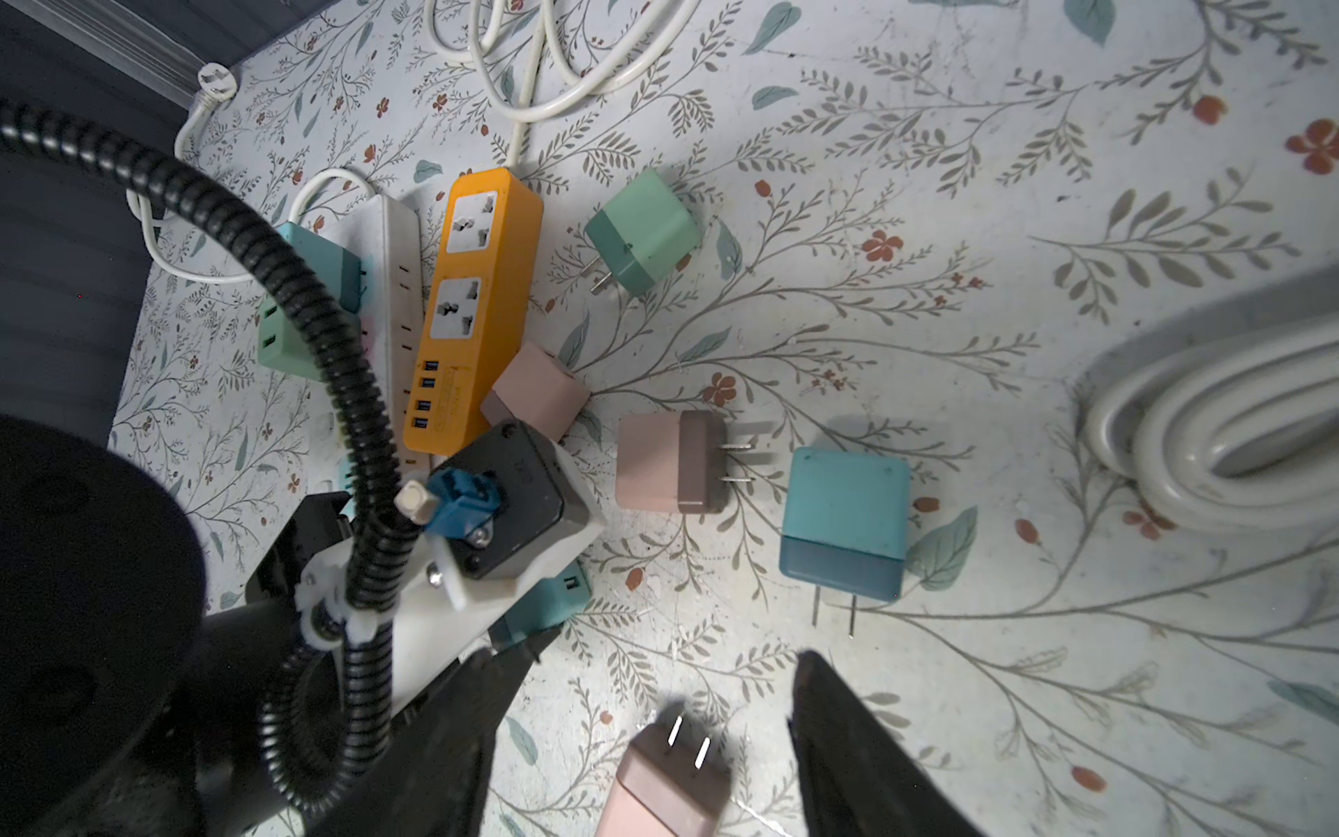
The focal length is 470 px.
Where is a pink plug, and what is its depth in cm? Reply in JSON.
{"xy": [670, 787], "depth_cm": 17.8}
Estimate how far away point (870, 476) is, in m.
0.168
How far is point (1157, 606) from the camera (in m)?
0.150
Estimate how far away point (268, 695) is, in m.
0.126
